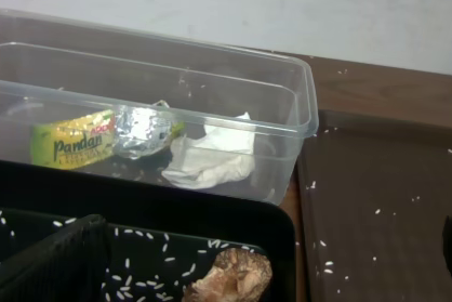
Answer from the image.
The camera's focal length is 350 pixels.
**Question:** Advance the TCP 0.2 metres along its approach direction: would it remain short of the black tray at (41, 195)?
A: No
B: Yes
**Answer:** A

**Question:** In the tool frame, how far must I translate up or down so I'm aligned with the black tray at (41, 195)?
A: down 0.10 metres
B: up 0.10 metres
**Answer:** A

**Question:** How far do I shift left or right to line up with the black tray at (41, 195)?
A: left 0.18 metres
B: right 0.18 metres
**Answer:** A

